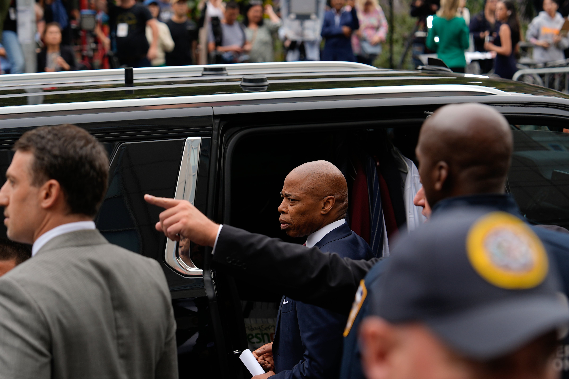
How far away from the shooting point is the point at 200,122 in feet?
7.18

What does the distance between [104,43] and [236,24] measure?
2774mm

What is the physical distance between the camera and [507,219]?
0.77 metres

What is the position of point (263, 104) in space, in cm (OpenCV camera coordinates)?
(-9, -34, 231)

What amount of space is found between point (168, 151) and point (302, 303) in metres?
0.75

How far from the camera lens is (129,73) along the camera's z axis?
2.85 meters

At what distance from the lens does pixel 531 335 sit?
68 cm

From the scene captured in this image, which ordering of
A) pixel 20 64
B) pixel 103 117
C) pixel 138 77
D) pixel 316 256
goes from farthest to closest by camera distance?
pixel 20 64, pixel 138 77, pixel 103 117, pixel 316 256

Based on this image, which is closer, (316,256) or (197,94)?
(316,256)

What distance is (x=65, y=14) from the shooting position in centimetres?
909

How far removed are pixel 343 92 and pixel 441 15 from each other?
5.81 meters

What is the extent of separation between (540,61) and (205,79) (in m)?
8.75

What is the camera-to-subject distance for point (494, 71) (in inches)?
367

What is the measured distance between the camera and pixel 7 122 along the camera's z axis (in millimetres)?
2010

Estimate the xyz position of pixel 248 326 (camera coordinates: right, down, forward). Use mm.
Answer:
(-187, 703, 2953)

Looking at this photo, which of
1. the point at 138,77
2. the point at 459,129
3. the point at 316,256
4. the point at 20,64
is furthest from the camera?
the point at 20,64

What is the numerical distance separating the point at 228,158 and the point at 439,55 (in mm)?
6195

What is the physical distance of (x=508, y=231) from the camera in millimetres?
743

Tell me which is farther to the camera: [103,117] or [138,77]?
[138,77]

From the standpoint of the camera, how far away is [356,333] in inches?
52.4

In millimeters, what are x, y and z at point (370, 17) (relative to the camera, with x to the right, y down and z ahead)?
(1526, -3061, 10227)

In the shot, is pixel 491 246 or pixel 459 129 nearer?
pixel 491 246

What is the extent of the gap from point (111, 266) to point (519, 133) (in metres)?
1.99
